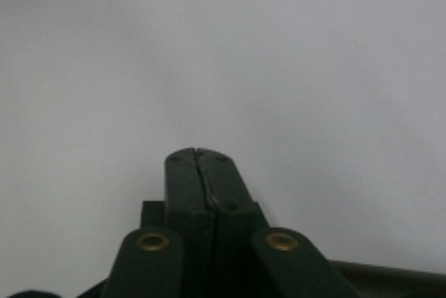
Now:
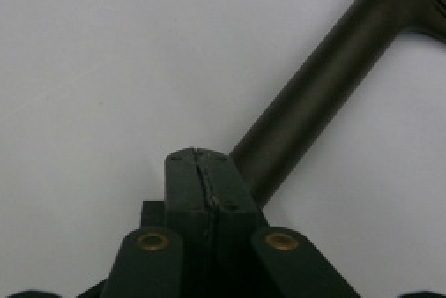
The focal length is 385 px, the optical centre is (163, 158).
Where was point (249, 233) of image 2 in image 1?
on the gripper
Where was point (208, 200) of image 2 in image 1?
on the gripper
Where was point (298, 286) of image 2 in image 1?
on the gripper
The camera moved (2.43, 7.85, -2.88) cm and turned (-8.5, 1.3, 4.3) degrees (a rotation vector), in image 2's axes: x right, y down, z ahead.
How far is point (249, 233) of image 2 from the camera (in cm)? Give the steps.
Same point in image 1: it moves with the camera, so can't triangulate
Estimated depth ≈ 7.3 cm
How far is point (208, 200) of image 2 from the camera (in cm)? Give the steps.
Same point in image 1: it moves with the camera, so can't triangulate
Estimated depth ≈ 7.9 cm
